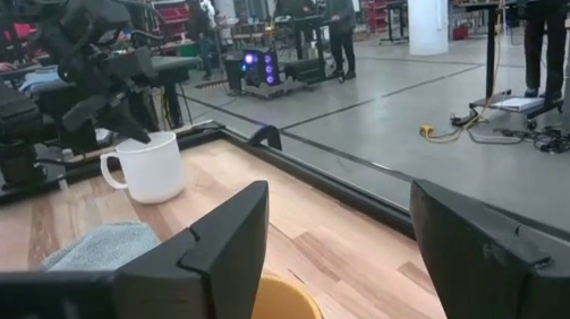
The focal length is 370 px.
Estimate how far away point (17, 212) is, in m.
0.583
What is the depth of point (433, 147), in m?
2.899
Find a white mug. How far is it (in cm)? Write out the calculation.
Position in the image: (151, 163)
Endpoints: (136, 142), (149, 203)
Size in pixels = sqrt((149 - 136)^2 + (203 - 142)^2) = 62 px
Actual size: about 9.6 cm
Distance = focal length * actual size / size in pixels = 370 * 9.6 / 62 = 57.3 cm
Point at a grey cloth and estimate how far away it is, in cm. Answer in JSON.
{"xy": [116, 242], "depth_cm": 40.4}
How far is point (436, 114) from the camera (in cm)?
362.0
